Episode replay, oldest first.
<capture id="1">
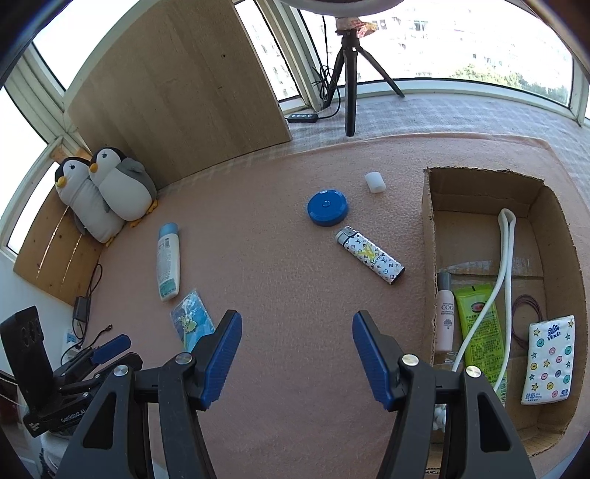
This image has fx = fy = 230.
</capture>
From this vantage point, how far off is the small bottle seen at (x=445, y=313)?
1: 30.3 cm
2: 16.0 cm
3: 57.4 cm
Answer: 2
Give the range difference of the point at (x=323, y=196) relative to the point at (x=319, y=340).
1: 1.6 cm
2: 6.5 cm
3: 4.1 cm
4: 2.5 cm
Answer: 2
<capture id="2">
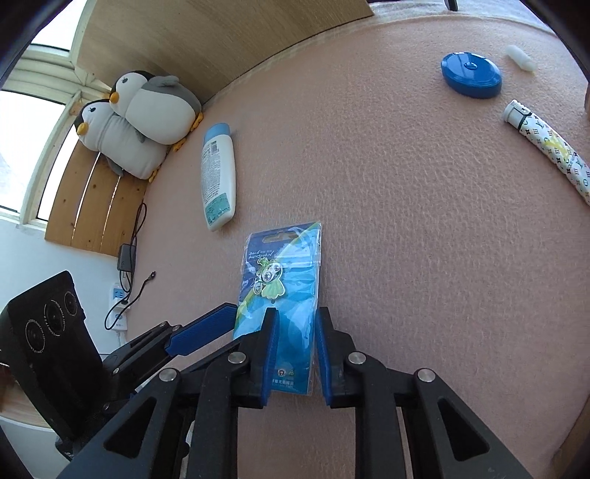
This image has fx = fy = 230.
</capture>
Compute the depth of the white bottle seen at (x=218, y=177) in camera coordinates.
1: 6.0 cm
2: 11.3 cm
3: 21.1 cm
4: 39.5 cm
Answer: 3
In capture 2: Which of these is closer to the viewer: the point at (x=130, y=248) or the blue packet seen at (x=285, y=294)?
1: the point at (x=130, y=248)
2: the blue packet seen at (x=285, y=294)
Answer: 2
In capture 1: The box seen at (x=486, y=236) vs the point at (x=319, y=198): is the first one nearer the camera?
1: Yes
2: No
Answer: 1
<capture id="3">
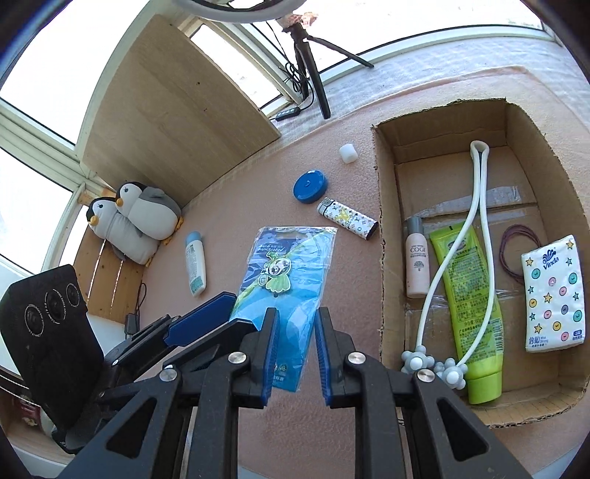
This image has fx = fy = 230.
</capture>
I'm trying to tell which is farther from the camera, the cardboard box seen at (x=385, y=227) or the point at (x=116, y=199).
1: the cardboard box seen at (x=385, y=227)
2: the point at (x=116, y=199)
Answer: 2
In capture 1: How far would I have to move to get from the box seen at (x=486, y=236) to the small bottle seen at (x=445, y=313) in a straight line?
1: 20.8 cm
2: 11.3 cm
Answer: 2
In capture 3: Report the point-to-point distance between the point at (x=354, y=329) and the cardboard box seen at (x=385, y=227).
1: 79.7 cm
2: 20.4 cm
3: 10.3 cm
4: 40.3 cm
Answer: 3
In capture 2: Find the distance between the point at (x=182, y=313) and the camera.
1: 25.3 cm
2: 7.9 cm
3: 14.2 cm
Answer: 1
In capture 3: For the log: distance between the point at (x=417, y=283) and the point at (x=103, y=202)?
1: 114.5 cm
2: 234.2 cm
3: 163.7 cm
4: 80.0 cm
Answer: 4
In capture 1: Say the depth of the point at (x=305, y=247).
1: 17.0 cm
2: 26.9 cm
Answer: 2
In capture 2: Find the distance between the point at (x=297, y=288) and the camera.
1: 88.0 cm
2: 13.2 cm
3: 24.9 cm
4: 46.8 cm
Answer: 2
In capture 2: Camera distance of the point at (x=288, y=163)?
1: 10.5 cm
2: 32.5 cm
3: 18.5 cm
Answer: 3
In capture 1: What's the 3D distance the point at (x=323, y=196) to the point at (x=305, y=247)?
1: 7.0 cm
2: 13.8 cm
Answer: 1
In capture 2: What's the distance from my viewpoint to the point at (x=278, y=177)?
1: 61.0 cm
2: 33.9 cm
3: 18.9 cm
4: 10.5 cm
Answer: 3
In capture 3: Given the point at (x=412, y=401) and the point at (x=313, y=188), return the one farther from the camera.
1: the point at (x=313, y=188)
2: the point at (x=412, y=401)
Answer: 1
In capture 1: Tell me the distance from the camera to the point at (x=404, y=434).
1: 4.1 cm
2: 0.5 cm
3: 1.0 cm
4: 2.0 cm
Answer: 1
